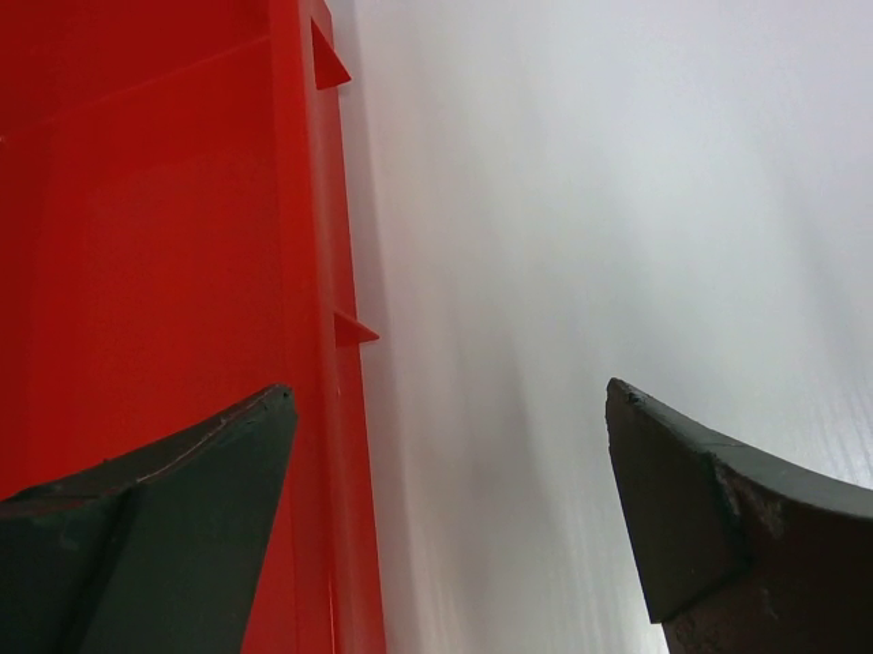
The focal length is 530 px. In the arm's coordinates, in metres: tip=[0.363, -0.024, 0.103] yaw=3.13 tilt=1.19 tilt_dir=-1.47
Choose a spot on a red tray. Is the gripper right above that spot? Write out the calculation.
Red tray: at (164, 205)
Going straight down, the gripper lands at: (502, 430)
Offset right in the image ≈ -0.195 m
Offset up in the image ≈ 0.135 m
Image right, in the arm's axes = (cos(yaw), sin(yaw)) = (cos(3.13), sin(3.13)) = (-1.000, 0.012)
Image up, in the arm's axes = (-sin(yaw), cos(yaw)) = (-0.012, -1.000)
Move = offset right · image right + offset up · image up = -0.195 · (-1.000, 0.012) + 0.135 · (-0.012, -1.000) = (0.193, -0.137) m
Goal = tip + move = (0.363, -0.024) + (0.193, -0.137) = (0.556, -0.161) m
Length of the move = √(0.193² + (-0.137)²) = 0.237 m
Lined up (within 0.02 m)? 0.237 ≥ 0.02, so no
